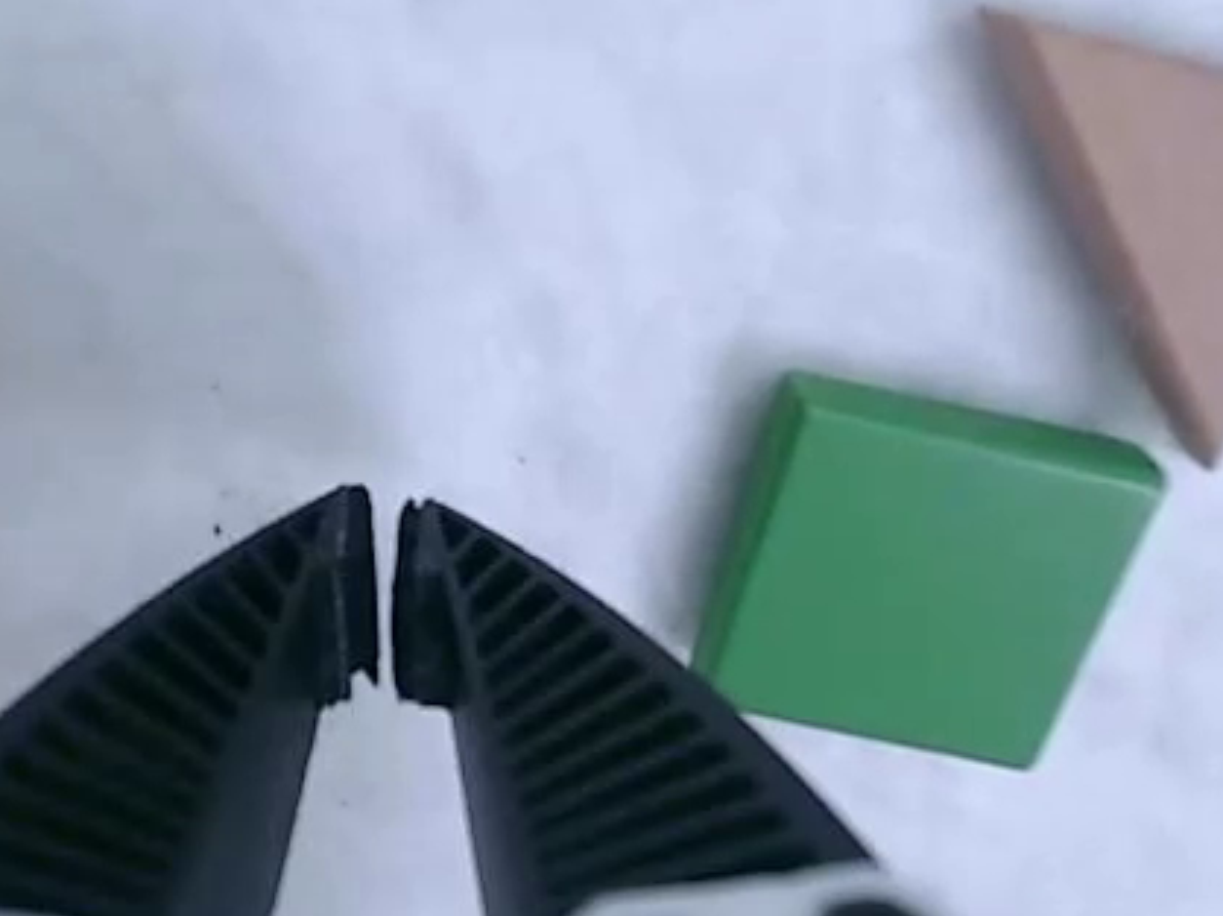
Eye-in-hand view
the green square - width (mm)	36
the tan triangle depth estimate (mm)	116
